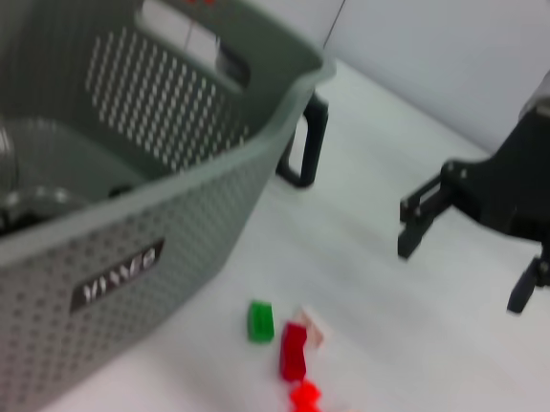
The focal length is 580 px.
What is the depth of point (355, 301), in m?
0.509
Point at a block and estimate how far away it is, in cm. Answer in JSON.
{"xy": [260, 323], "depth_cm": 42.9}
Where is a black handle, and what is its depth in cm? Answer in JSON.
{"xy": [316, 114], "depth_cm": 53.3}
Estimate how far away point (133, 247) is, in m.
0.282
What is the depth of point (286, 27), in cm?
40.2
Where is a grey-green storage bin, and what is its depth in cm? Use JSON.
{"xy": [196, 135], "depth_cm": 47.2}
